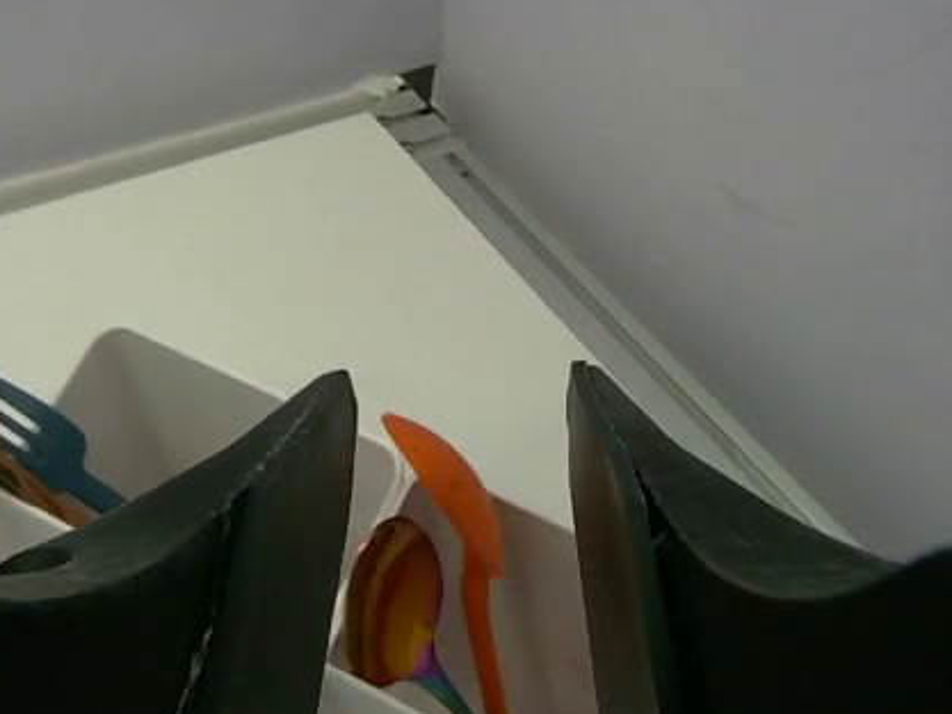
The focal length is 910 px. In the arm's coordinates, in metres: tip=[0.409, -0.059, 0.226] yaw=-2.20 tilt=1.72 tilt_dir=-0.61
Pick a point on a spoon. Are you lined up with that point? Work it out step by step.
Spoon: at (391, 598)
Going straight down, the gripper lands at: (438, 658)
Offset right in the picture ≈ -0.012 m
Offset up in the picture ≈ 0.008 m
Picture right, in the arm's axes = (cos(yaw), sin(yaw)) = (cos(-2.20), sin(-2.20)) = (-0.589, -0.808)
Picture up, in the arm's axes = (-sin(yaw), cos(yaw)) = (0.808, -0.589)
Move = offset right × picture right + offset up × picture up = -0.012 × (-0.589, -0.808) + 0.008 × (0.808, -0.589) = (0.014, 0.005) m
Target = tip + move = (0.409, -0.059) + (0.014, 0.005) = (0.423, -0.054) m
Distance to move = √(0.014² + 0.005²) = 0.015 m
Lined up (within 0.02 m)? 0.015 < 0.02, so yes
